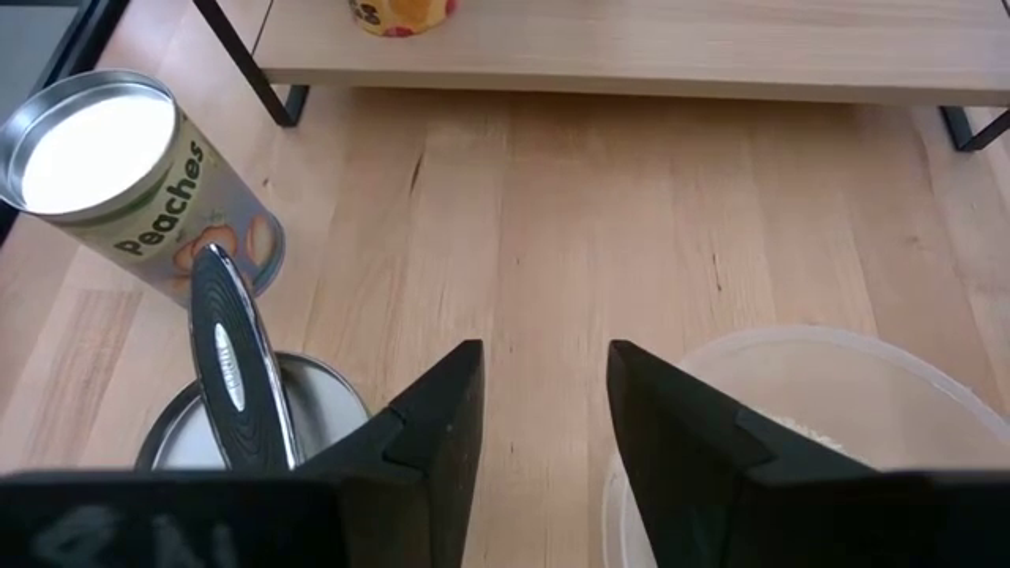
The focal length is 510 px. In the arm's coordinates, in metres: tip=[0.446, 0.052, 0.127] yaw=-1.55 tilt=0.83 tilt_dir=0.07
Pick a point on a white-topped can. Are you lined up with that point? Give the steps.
White-topped can: at (114, 168)
Going straight down, the gripper lands at: (547, 460)
Offset right in the picture: about -0.156 m
Offset up in the picture: about 0.089 m
Picture right, in the arm's axes = (cos(yaw), sin(yaw)) = (cos(-1.55), sin(-1.55)) = (0.021, -1.000)
Picture up, in the arm's axes = (-sin(yaw), cos(yaw)) = (1.000, 0.021)
Move = offset right * picture right + offset up * picture up = -0.156 * (0.021, -1.000) + 0.089 * (1.000, 0.021) = (0.086, 0.158) m
Goal = tip + move = (0.446, 0.052) + (0.086, 0.158) = (0.532, 0.210) m
Distance to move = sqrt(0.086^2 + 0.158^2) = 0.180 m
Lined up (within 0.02 m)? 0.180 >= 0.02, so no
